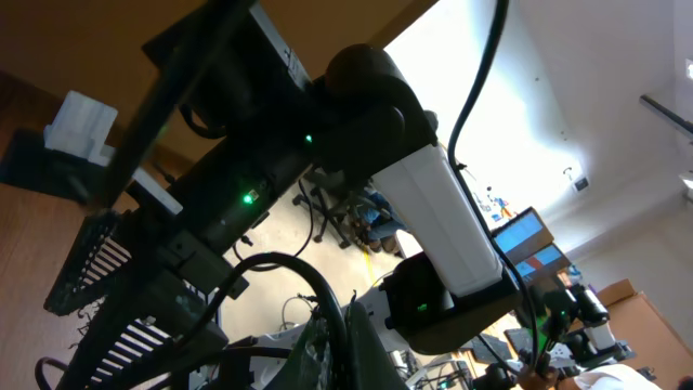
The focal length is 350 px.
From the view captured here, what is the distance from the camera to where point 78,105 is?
0.547ft

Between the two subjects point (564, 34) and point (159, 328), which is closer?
point (159, 328)

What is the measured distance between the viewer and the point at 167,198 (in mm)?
204

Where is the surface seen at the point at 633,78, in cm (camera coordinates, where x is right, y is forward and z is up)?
(235.8, 285.9, 96.3)

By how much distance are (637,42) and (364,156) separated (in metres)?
3.433

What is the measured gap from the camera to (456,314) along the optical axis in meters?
0.333

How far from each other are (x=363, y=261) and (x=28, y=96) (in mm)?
2637

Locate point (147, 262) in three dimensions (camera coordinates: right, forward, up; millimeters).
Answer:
(-98, 171, -33)

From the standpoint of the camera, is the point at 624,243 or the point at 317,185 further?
the point at 624,243

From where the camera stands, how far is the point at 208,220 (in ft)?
0.698

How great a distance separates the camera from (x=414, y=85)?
2630 millimetres

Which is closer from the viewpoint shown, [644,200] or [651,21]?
[651,21]

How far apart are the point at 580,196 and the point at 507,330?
2812 mm

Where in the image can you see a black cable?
(321, 298)

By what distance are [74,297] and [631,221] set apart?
5216 mm

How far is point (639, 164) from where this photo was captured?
11.926 ft

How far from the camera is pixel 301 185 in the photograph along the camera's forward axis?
2900 millimetres

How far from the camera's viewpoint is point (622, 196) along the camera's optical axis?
3978 millimetres
